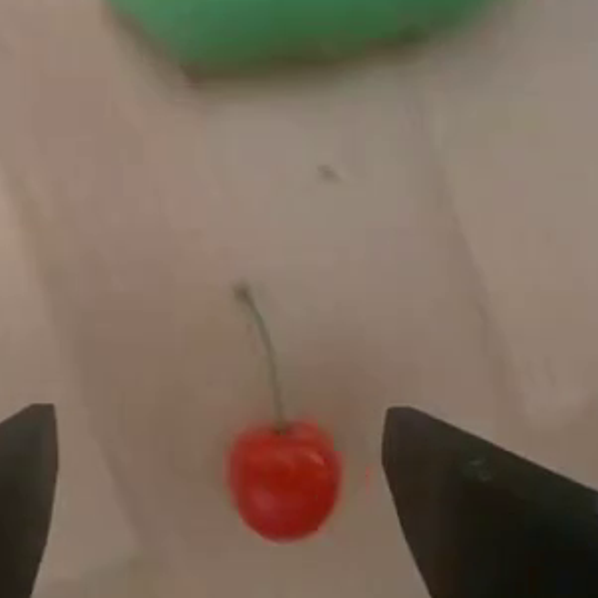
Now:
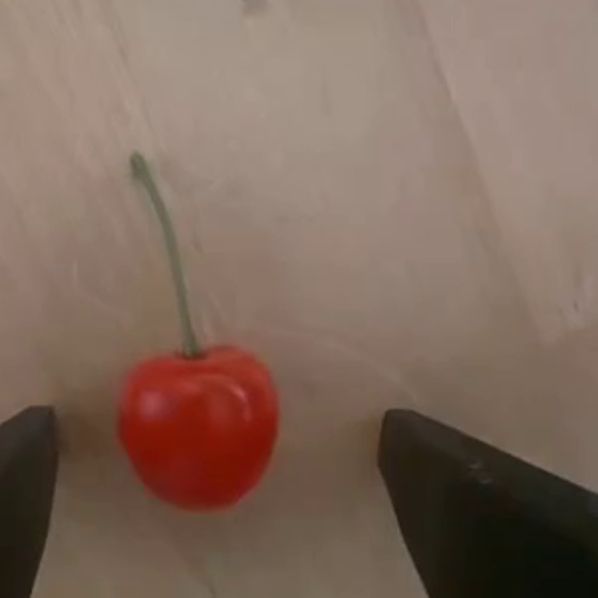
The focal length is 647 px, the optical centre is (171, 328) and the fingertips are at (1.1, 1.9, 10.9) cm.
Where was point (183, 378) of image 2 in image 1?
[275, 448]
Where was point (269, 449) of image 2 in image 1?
[334, 498]
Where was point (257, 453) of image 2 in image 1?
[326, 503]
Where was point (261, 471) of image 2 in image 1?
[327, 515]
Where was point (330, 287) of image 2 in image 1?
[376, 377]
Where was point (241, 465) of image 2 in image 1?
[314, 512]
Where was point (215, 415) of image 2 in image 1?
[298, 476]
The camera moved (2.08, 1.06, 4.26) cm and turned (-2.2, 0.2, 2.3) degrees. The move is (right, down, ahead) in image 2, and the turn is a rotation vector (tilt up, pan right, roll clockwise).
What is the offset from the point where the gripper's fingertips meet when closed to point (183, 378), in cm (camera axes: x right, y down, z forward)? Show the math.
In image 1: (275, 448)
Lens distortion: small
Without the rotation = (275, 448) rotated by (2.2, -0.2, -2.3) degrees = (276, 418)
Parallax in x = 276 - 183 = 93 px
Pixels from centre = 276 - 171 = 105 px
Depth = (focal length * move right - pixels from centre * move ahead) / parallax = (647 * 2.08 - 105 * 4.26) / 93 = (1345.76 - 447.3) / 93 = 898.46 / 93 = 9.7 cm
Right of the camera = (x - centre x) * depth / focal length = (183 - 171) * 9.7 / 647 = 0.2 cm
Down from the camera = (y - centre y) * depth / focal length = (378 - 328) * 9.7 / 647 = 0.7 cm
Offset = (right, down, depth) - fingertips = (0.2, 0.7, 9.7) - (1.1, 1.9, 10.9) = (-0.9, -1.2, -1.2) cm
Between the fingers? maybe
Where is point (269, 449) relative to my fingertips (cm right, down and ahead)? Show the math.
In image 1: (334, 498)
Lens distortion: small
Without the rotation = (334, 498) rotated by (2.2, -0.2, -2.3) degrees = (336, 465)
Parallax in x = 336 - 269 = 67 px
Pixels from centre = 336 - 171 = 165 px
Depth = (focal length * move right - pixels from centre * move ahead) / parallax = (647 * 2.08 - 165 * 4.26) / 67 = (1345.76 - 702.9) / 67 = 642.86 / 67 = 9.6 cm
Right of the camera = (x - centre x) * depth / focal length = (269 - 171) * 9.6 / 647 = 1.5 cm
Down from the camera = (y - centre y) * depth / focal length = (449 - 328) * 9.6 / 647 = 1.8 cm
Offset = (right, down, depth) - fingertips = (1.5, 1.8, 9.6) - (1.1, 1.9, 10.9) = (0.4, -0.1, -1.3) cm
Between the fingers? yes
